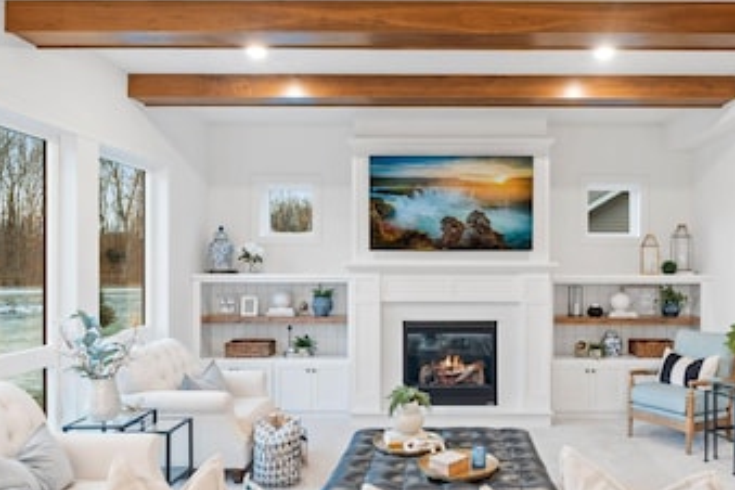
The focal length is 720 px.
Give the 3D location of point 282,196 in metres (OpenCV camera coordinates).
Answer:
(-0.85, -0.50, 7.67)

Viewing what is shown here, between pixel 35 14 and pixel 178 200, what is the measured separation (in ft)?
9.05

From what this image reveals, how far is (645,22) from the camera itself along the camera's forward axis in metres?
3.95

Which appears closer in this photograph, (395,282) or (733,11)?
(733,11)

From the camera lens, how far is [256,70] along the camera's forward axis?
5770 millimetres

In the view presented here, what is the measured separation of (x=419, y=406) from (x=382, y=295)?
2.55 metres

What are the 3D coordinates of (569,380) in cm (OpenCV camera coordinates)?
(198, 133, 678)

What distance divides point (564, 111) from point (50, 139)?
14.7ft

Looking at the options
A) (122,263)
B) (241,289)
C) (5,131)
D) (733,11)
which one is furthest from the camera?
(241,289)

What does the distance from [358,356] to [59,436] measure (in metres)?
3.36

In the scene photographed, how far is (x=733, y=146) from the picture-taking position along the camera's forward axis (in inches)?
243

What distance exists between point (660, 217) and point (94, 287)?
5.36 metres

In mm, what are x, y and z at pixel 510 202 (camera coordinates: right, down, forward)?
(1402, -410, 6845)

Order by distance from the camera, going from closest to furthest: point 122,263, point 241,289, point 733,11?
point 733,11
point 122,263
point 241,289

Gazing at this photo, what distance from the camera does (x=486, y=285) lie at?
6.80 metres

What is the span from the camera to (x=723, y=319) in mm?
6384

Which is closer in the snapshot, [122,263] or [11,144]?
[11,144]

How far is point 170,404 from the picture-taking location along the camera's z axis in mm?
4987

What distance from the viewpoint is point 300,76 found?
5.84 metres

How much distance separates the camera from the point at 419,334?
699 centimetres

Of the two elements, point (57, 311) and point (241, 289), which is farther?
point (241, 289)

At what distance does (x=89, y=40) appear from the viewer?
4.51 metres

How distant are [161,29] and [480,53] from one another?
6.78 feet
